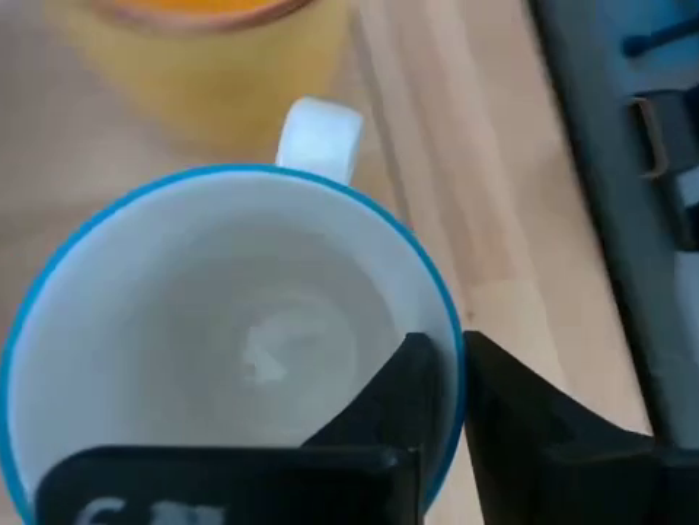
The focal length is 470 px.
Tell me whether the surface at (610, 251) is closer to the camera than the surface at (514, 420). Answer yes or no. no
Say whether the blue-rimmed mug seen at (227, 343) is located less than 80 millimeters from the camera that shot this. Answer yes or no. no
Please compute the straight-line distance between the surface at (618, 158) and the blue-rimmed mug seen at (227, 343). approx. 235 millimeters
